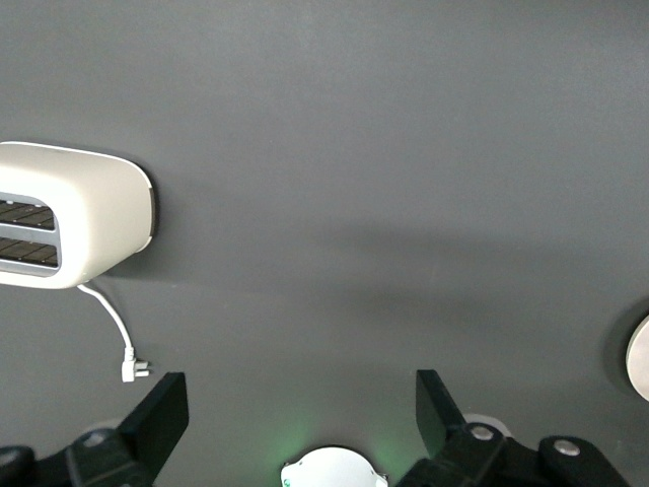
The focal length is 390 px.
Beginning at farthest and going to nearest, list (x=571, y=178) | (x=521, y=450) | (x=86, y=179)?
1. (x=571, y=178)
2. (x=86, y=179)
3. (x=521, y=450)

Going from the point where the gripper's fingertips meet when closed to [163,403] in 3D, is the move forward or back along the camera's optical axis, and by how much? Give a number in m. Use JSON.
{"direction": "back", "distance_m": 0.034}

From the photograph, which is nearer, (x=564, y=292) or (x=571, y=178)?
(x=571, y=178)

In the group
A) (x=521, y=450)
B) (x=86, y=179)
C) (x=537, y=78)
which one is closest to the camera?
(x=521, y=450)

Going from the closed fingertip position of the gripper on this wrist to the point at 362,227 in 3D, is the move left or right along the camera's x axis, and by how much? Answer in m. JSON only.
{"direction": "right", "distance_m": 0.059}

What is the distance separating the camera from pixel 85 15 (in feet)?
1.587

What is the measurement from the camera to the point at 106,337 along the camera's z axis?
0.631 meters

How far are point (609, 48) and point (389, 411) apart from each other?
0.586 m

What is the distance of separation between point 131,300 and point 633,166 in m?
0.732

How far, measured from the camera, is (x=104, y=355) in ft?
2.110

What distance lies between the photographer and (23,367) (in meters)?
0.660

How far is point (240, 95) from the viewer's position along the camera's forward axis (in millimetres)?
503

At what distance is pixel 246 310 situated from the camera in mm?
601

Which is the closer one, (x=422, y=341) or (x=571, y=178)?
(x=571, y=178)

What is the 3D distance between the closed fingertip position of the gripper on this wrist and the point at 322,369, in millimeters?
481

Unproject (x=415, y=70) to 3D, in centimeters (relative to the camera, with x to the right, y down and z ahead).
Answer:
(10.8, -21.8, 48.2)

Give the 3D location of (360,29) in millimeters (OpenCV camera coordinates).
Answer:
(40, -263, 471)

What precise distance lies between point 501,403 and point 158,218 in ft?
1.975

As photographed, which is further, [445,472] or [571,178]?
[571,178]

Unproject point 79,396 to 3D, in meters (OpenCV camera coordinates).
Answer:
(-0.428, 0.256, 0.672)

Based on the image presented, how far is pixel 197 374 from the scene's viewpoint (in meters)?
0.645

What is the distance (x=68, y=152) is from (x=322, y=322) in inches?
16.55

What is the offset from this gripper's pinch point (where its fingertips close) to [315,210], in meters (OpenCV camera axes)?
(-0.006, -0.114, 0.381)

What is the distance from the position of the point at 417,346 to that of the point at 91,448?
1.801 feet

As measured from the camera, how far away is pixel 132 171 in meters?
0.513

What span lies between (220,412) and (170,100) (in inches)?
19.60

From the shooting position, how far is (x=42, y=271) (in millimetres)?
424
